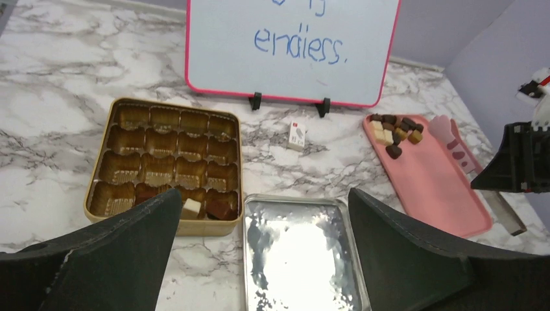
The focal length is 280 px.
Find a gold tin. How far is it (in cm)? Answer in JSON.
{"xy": [170, 144], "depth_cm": 41.3}
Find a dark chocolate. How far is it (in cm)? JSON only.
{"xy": [394, 150], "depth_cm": 60.1}
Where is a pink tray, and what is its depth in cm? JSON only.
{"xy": [440, 201], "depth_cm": 58.6}
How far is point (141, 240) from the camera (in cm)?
10.4
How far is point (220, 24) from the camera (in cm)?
47.2
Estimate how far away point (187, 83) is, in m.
0.481
